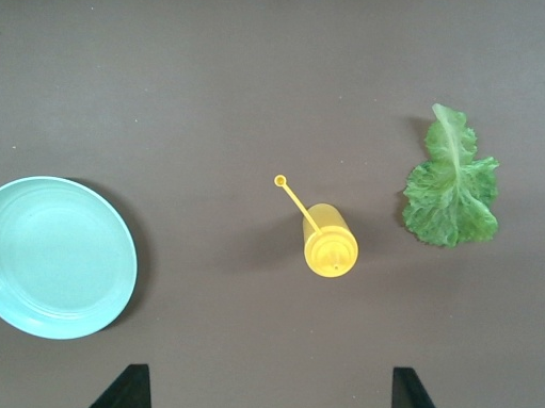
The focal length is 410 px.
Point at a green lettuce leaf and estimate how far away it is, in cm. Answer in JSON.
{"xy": [450, 192], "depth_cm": 47.7}
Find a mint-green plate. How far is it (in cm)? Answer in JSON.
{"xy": [51, 251], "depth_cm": 50.0}
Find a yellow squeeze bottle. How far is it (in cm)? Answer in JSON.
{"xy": [332, 248], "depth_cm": 35.5}
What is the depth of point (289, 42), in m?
0.460
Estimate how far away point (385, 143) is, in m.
0.483
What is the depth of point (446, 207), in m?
0.483
